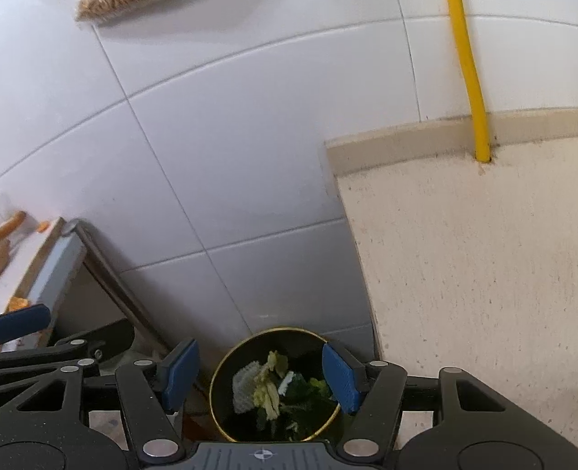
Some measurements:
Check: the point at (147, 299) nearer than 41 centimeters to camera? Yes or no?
No
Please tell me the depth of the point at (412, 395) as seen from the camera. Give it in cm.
8.4 centimeters
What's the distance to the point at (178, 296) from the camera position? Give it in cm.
56.0 centimeters
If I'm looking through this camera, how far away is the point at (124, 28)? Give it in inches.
11.9 inches
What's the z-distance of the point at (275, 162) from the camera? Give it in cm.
42.0 centimeters
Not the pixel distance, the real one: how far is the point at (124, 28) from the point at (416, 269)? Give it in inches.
15.4 inches
